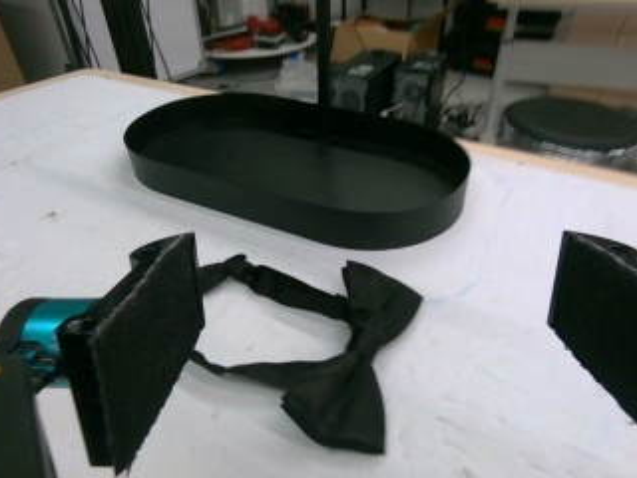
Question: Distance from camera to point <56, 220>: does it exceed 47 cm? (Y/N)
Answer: N

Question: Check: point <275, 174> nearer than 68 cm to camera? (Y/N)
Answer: Y

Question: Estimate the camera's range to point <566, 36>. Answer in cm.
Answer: Depth: 205.8 cm.

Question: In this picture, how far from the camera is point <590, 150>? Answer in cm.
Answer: About 92.7 cm.

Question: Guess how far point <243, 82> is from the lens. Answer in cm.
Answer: About 262.5 cm.

